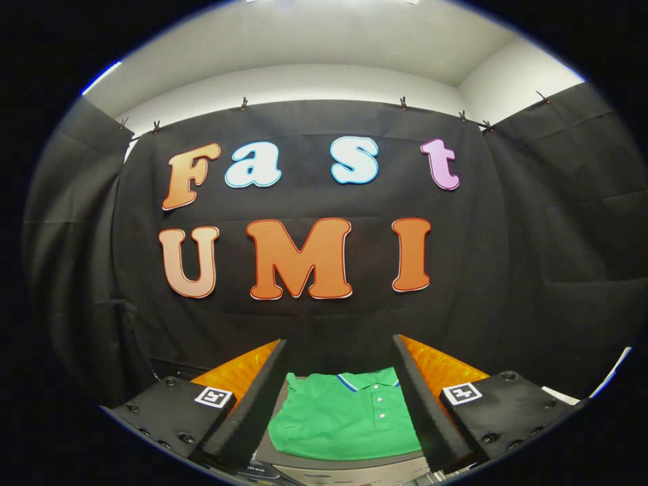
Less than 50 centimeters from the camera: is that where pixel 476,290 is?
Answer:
no
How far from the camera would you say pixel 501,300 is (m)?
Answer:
0.779 meters
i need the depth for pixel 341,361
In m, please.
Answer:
0.760 meters
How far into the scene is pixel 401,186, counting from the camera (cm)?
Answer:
80.7 centimeters
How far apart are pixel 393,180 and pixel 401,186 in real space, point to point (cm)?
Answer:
4.5 centimeters
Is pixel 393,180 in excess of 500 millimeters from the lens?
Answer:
yes
